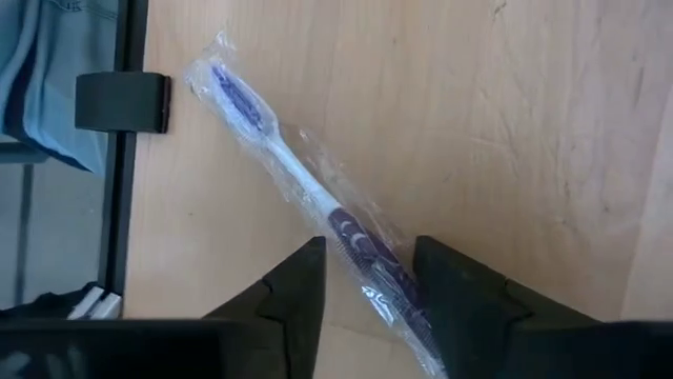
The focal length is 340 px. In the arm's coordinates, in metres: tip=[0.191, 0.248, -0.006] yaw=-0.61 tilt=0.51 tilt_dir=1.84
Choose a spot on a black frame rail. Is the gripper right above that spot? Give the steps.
Black frame rail: at (119, 200)
Where the gripper would land: (370, 249)
Gap right in the picture ~ -0.099 m
Gap up in the picture ~ 0.014 m
Picture right, in the arm's axes = (cos(yaw), sin(yaw)) = (cos(-0.61), sin(-0.61)) = (0.820, -0.573)
Picture up, in the arm's axes = (-sin(yaw), cos(yaw)) = (0.573, 0.820)
Move = gap right * picture right + gap up * picture up = -0.099 * (0.820, -0.573) + 0.014 * (0.573, 0.820) = (-0.073, 0.068) m
New position = tip + move = (0.191, 0.248) + (-0.073, 0.068) = (0.118, 0.316) m
Length of the move = sqrt((-0.073)**2 + 0.068**2) = 0.100 m
Lined up (within 0.02 m)? 0.100 >= 0.02, so no
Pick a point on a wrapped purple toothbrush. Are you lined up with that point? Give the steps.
Wrapped purple toothbrush: at (300, 180)
Where the gripper would land: (370, 249)
Gap right in the picture ~ -0.018 m
Gap up in the picture ~ 0.023 m
Picture right, in the arm's axes = (cos(yaw), sin(yaw)) = (cos(-0.61), sin(-0.61)) = (0.820, -0.573)
Picture up, in the arm's axes = (-sin(yaw), cos(yaw)) = (0.573, 0.820)
Move = gap right * picture right + gap up * picture up = -0.018 * (0.820, -0.573) + 0.023 * (0.573, 0.820) = (-0.002, 0.029) m
New position = tip + move = (0.191, 0.248) + (-0.002, 0.029) = (0.189, 0.277) m
Length of the move = sqrt((-0.002)**2 + 0.029**2) = 0.029 m
Lined up (within 0.02 m)? 0.029 >= 0.02, so no
